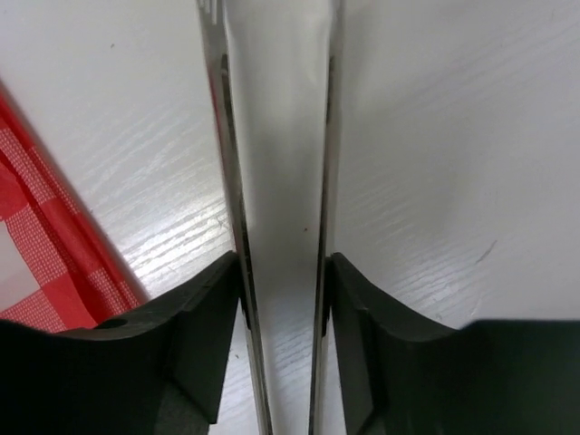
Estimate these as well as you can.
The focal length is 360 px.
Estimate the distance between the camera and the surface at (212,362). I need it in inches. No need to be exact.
4 inches

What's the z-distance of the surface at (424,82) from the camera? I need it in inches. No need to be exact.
5 inches

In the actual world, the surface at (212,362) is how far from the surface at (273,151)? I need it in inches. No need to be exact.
3 inches

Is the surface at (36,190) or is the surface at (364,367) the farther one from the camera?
The surface at (36,190)

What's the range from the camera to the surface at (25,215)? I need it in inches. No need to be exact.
5 inches

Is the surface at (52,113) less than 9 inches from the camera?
Yes

